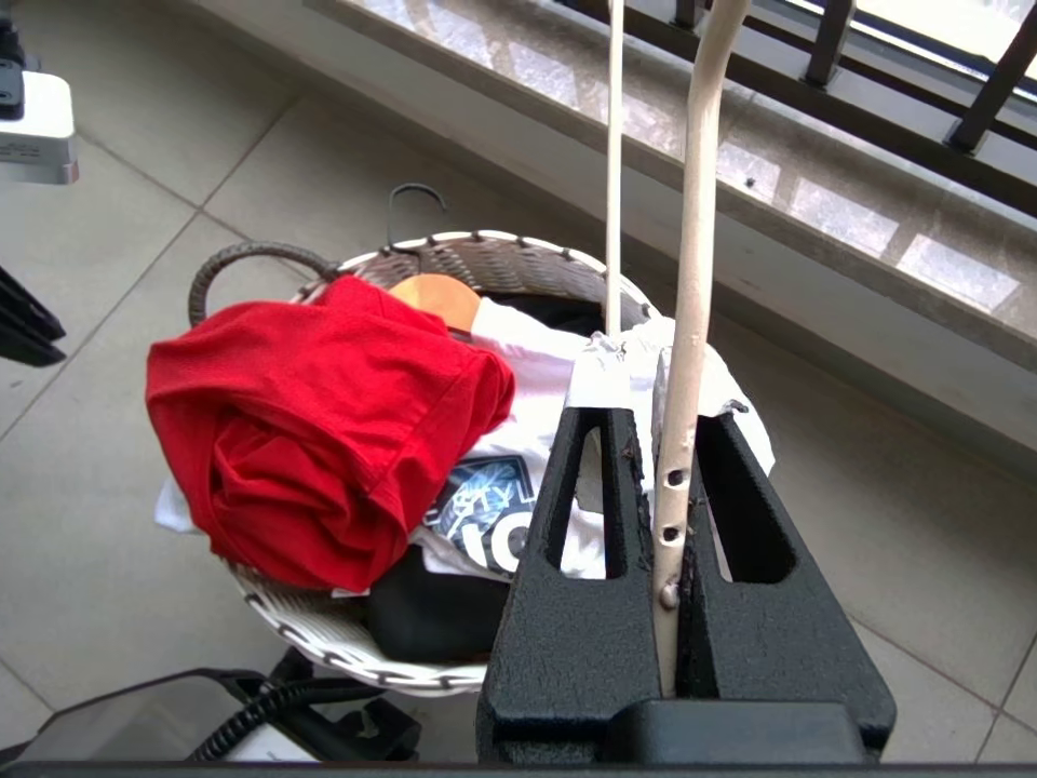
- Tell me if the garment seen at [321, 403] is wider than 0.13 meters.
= yes
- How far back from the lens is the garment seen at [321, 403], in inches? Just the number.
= 16.9
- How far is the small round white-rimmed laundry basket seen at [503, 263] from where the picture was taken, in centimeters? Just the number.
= 57.6
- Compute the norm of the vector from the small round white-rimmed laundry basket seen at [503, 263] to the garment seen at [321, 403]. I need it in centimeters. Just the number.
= 20.7
